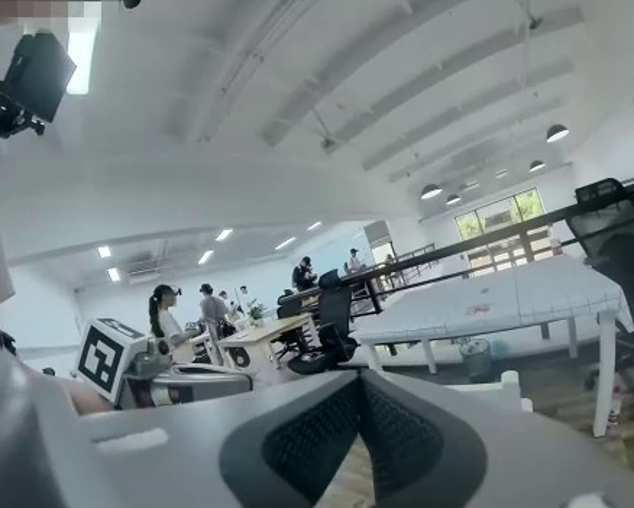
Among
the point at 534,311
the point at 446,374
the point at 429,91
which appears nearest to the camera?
the point at 534,311

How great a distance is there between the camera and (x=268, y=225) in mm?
3337

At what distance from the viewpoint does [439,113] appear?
12.534 ft

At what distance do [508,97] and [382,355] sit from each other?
5612mm

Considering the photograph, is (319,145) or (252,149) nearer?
(252,149)

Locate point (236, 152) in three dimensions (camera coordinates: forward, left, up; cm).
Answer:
(325.3, 127.4, 155.4)

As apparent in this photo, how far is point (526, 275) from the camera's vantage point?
83.4 cm

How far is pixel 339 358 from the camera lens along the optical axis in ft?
5.85

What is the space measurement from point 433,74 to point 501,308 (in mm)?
4003

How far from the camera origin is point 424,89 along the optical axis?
9.532ft

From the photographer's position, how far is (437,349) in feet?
5.62

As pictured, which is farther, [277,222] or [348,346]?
[277,222]

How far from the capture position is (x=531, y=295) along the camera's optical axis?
0.60 m

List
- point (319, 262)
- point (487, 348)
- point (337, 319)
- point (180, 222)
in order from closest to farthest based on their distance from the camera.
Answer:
point (487, 348), point (337, 319), point (180, 222), point (319, 262)

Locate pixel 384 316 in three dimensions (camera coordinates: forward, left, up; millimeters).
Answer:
(1270, -409, -387)

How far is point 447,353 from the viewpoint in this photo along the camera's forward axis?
1580mm

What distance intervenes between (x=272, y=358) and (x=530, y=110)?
25.179 feet

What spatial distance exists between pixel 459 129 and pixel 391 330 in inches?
219.59

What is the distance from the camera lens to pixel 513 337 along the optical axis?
124.7 cm

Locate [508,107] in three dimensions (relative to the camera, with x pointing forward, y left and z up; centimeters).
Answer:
(331.0, -418.5, 351.4)

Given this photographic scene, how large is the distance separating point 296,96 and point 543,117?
5.87 m

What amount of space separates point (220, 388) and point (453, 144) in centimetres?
657.8
